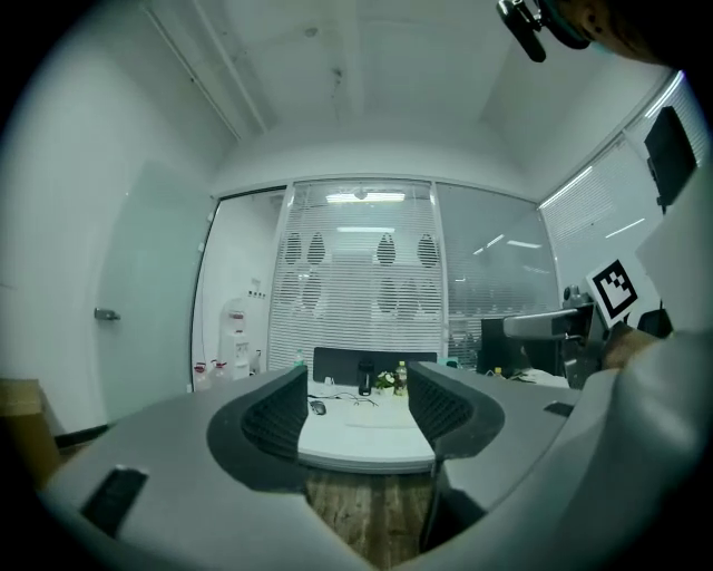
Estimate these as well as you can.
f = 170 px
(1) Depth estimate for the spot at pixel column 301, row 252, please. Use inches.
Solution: Looks like 49.4 in.
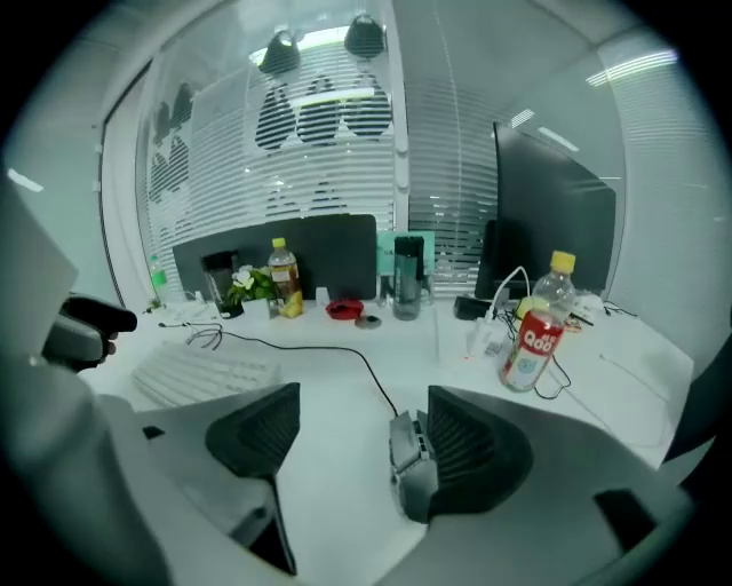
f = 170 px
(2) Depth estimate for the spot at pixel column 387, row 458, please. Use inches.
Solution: Looks like 6.0 in.
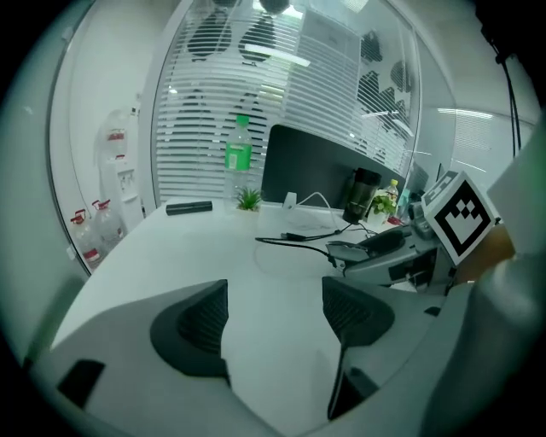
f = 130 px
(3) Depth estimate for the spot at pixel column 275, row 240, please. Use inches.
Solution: Looks like 10.3 in.
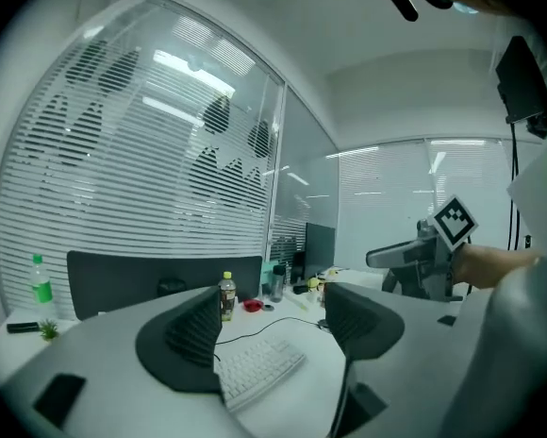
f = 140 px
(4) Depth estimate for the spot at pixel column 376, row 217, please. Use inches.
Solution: Looks like 57.2 in.
